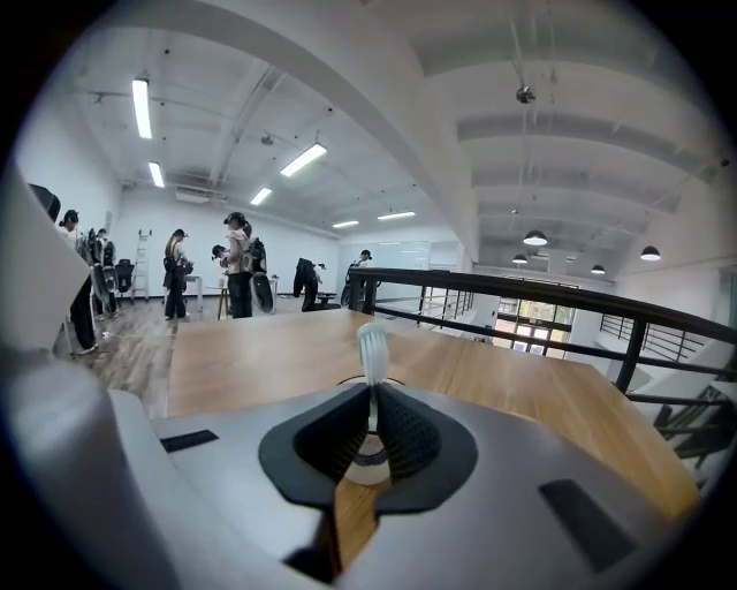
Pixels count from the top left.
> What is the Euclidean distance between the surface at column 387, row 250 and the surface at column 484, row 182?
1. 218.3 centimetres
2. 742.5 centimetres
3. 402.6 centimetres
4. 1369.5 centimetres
3. 402.6 centimetres
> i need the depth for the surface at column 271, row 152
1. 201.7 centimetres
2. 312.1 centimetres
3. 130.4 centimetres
2. 312.1 centimetres
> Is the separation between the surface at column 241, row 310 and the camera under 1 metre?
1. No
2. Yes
1. No
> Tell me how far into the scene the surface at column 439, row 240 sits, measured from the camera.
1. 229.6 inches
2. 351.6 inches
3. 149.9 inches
1. 229.6 inches
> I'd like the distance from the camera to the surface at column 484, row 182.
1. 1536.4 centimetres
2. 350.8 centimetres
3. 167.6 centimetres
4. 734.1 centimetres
2. 350.8 centimetres
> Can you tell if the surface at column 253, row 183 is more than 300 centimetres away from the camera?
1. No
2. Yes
2. Yes
